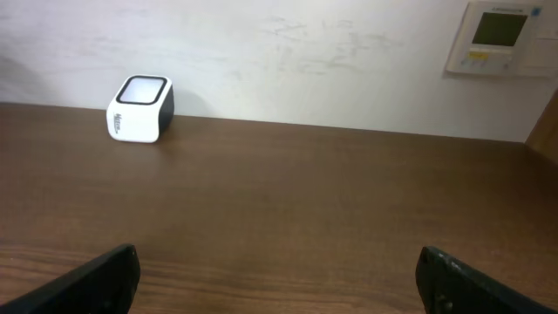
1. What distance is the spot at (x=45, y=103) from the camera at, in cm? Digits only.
62.5
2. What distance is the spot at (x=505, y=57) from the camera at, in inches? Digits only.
21.0
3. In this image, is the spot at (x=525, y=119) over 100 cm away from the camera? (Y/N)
N
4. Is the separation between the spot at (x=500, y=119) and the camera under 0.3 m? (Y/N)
N
